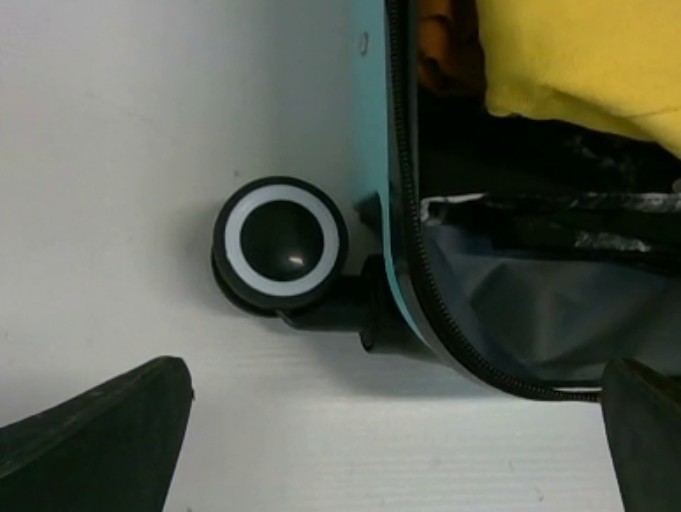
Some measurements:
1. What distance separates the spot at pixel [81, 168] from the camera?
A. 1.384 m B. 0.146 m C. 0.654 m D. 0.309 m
D
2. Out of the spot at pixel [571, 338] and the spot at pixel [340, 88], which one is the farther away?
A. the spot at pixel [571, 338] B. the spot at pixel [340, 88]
B
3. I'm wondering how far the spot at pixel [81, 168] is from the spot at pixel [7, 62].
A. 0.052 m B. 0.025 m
A
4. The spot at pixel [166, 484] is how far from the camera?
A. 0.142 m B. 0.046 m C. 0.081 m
A
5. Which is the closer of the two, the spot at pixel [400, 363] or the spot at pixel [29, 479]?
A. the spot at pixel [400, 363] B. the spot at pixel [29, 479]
B
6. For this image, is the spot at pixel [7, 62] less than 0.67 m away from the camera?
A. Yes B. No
A
